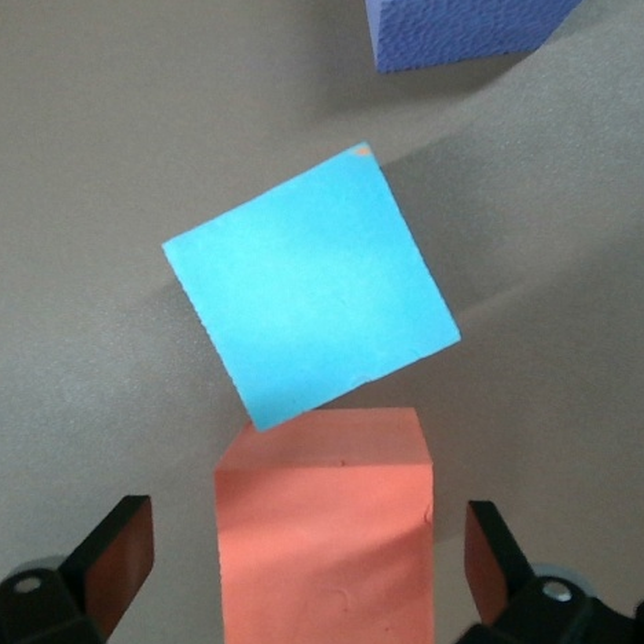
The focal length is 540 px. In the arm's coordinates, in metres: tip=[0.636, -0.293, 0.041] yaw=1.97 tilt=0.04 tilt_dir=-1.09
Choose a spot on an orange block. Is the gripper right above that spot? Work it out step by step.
Orange block: pixel (325, 497)
Spot straight below the gripper: (309, 526)
Error right in the picture ≈ 0.006 m
Error up in the picture ≈ 0.018 m
Picture right, in the arm's axes = (cos(yaw), sin(yaw)) = (cos(1.97), sin(1.97)) = (-0.389, 0.921)
Picture up, in the arm's axes = (-sin(yaw), cos(yaw)) = (-0.921, -0.389)
Move = error right × picture right + error up × picture up = 0.006 × (-0.389, 0.921) + 0.018 × (-0.921, -0.389) = (-0.019, -0.001) m
Goal = tip + move = (0.636, -0.293) + (-0.019, -0.001) = (0.617, -0.294) m
Distance to move = √((-0.019)² + (-0.001)²) = 0.019 m
Lined up (within 0.02 m)? 0.019 < 0.02, so yes
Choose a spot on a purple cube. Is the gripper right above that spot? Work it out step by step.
Purple cube: pixel (419, 26)
Spot straight below the gripper: (309, 526)
Error right in the picture ≈ 0.034 m
Error up in the picture ≈ 0.148 m
Picture right, in the arm's axes = (cos(yaw), sin(yaw)) = (cos(1.97), sin(1.97)) = (-0.389, 0.921)
Picture up, in the arm's axes = (-sin(yaw), cos(yaw)) = (-0.921, -0.389)
Move = error right × picture right + error up × picture up = 0.034 × (-0.389, 0.921) + 0.148 × (-0.921, -0.389) = (-0.150, -0.026) m
Goal = tip + move = (0.636, -0.293) + (-0.150, -0.026) = (0.486, -0.319) m
Distance to move = √((-0.150)² + (-0.026)²) = 0.152 m
Lined up (within 0.02 m)? 0.152 ≥ 0.02, so no
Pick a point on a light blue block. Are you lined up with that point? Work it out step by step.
Light blue block: pixel (308, 285)
Spot straight below the gripper: (309, 526)
Error right in the picture ≈ 0.003 m
Error up in the picture ≈ 0.074 m
Picture right, in the arm's axes = (cos(yaw), sin(yaw)) = (cos(1.97), sin(1.97)) = (-0.389, 0.921)
Picture up, in the arm's axes = (-sin(yaw), cos(yaw)) = (-0.921, -0.389)
Move = error right × picture right + error up × picture up = 0.003 × (-0.389, 0.921) + 0.074 × (-0.921, -0.389) = (-0.069, -0.026) m
Goal = tip + move = (0.636, -0.293) + (-0.069, -0.026) = (0.567, -0.319) m
Distance to move = √((-0.069)² + (-0.026)²) = 0.074 m
Lined up (within 0.02 m)? 0.074 ≥ 0.02, so no
